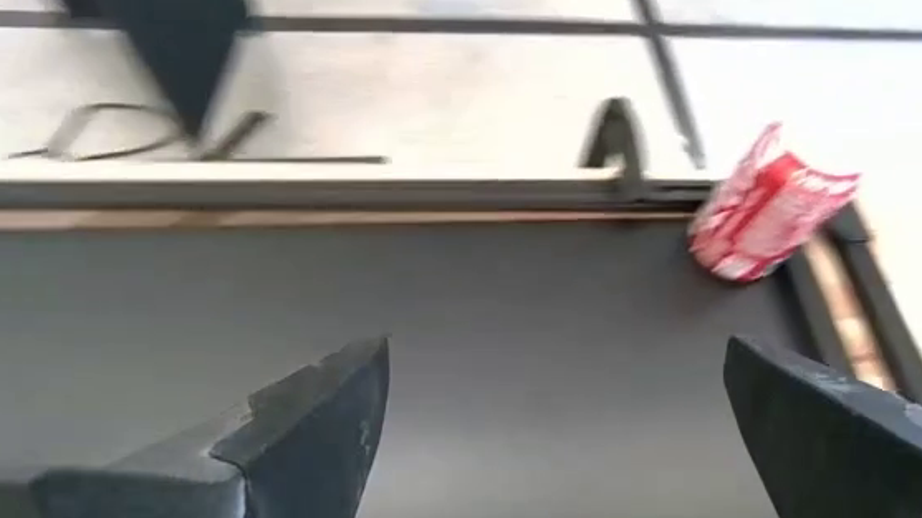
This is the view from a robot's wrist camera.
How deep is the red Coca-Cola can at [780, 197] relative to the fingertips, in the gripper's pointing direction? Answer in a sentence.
Along the tool axis, the red Coca-Cola can at [780, 197] sits beyond the tool tip by 22.9 centimeters.
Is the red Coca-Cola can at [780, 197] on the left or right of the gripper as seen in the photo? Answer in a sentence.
Relative to my fingers, the red Coca-Cola can at [780, 197] is on my right.
